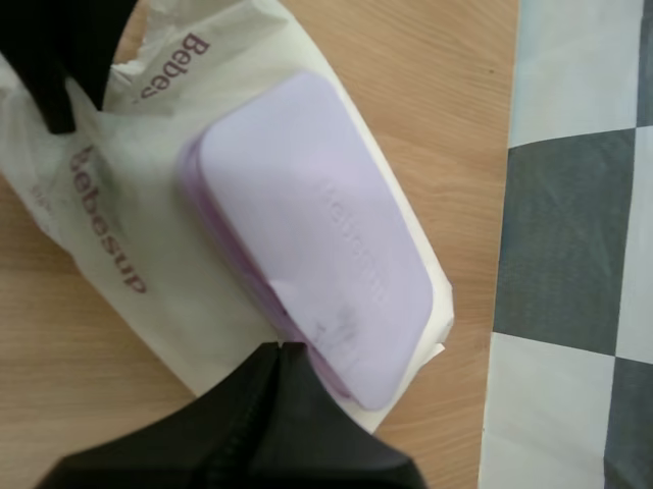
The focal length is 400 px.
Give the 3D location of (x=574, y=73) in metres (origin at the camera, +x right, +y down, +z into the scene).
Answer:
(0.186, -0.132, 0.295)

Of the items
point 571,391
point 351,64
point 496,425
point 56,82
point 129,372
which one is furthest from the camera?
point 496,425

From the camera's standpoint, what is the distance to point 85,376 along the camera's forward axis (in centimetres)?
16.5

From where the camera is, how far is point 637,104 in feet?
0.86

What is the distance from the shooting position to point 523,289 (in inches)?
12.14

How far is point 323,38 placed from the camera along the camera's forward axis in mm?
228

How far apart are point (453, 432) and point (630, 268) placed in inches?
6.63

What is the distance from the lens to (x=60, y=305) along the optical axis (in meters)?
0.16

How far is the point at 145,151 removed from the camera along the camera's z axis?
4.37 inches

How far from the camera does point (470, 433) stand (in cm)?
30.9

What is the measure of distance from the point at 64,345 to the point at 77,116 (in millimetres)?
96

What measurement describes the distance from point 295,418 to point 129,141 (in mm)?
92

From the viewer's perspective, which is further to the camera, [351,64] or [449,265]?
[449,265]

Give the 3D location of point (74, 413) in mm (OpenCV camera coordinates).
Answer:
(-106, 69, 163)

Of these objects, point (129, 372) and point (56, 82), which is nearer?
point (56, 82)

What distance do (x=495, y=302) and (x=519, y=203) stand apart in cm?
8.3

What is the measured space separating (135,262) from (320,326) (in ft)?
0.19

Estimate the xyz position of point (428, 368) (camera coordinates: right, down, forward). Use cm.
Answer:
(7.0, 8.5, 28.0)

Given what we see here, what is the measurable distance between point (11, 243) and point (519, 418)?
0.33m

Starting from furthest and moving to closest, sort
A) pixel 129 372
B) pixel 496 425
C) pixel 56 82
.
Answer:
pixel 496 425, pixel 129 372, pixel 56 82

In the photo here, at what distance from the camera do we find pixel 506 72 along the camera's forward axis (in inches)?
12.89

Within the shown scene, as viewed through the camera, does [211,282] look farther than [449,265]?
No

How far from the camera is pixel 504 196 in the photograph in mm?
328
